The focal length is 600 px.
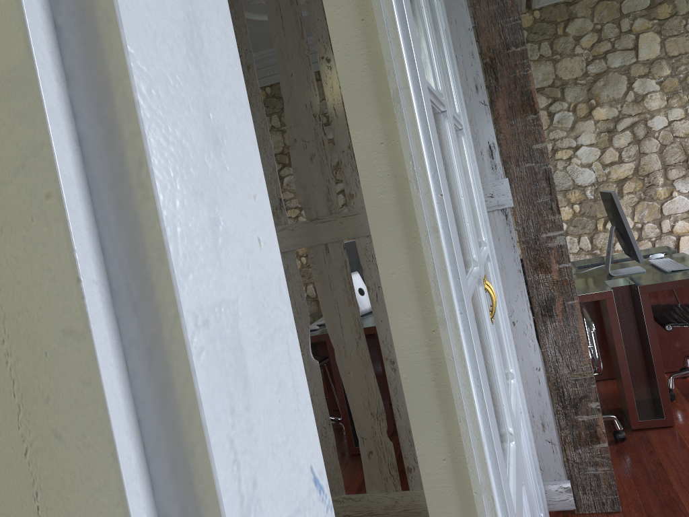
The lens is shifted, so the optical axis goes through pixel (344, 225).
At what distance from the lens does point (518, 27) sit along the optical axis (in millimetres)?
2358

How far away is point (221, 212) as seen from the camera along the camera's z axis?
24 cm

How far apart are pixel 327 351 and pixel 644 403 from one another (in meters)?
2.09

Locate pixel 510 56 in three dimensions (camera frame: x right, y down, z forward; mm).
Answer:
(661, -673, 2374)

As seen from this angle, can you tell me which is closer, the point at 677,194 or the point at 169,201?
the point at 169,201

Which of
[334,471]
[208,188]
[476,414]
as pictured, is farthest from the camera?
[334,471]

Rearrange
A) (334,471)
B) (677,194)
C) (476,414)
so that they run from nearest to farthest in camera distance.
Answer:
(476,414) < (334,471) < (677,194)

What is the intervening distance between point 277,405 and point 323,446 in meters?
2.63

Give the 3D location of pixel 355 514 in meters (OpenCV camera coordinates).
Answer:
(0.05, 1.30, 2.68)

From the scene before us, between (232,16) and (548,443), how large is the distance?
2.29m

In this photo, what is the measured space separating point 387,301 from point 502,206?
154 centimetres

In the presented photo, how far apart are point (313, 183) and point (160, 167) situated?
244 cm

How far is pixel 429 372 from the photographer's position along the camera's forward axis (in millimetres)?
993

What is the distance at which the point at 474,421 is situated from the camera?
0.97 m

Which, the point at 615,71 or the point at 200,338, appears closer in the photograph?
the point at 200,338

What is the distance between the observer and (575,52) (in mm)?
4958

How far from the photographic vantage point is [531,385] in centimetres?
244

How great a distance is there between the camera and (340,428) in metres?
3.99

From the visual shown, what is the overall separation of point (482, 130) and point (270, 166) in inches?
37.1

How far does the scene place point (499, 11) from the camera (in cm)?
237

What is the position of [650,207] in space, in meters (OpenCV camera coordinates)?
(2.51, -0.15, 4.87)

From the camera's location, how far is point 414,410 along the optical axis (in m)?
1.00

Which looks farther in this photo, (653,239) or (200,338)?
(653,239)
